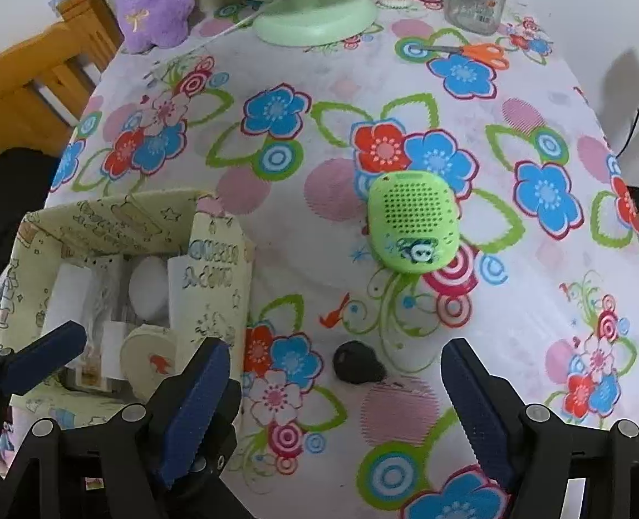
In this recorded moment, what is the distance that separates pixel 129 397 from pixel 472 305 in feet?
0.935

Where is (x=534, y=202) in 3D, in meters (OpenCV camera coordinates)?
(0.197, -0.052, 0.269)

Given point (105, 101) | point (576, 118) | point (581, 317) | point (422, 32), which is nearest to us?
point (581, 317)

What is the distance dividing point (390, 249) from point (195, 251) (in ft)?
0.487

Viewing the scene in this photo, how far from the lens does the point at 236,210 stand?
0.300 meters

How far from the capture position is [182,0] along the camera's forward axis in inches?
14.31

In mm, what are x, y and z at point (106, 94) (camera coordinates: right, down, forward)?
(-330, -249, 405)

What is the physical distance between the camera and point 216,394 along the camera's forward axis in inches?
3.97

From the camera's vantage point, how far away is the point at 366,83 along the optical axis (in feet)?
1.110

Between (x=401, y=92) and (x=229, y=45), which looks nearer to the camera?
(x=401, y=92)

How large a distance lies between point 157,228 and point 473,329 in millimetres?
248

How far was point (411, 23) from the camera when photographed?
0.373 meters

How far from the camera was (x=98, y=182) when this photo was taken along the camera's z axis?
342 millimetres

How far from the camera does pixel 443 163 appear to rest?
0.293 m

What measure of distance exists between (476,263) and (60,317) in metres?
0.348

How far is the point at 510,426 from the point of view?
0.217ft

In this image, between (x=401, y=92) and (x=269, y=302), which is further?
(x=401, y=92)

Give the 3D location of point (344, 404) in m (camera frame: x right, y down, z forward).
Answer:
(0.018, 0.107, 0.236)

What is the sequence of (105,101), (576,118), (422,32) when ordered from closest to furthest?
(576,118) < (422,32) < (105,101)

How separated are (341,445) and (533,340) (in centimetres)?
17.1

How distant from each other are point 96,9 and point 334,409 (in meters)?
0.677

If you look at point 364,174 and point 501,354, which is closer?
point 501,354

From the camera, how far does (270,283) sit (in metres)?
0.274
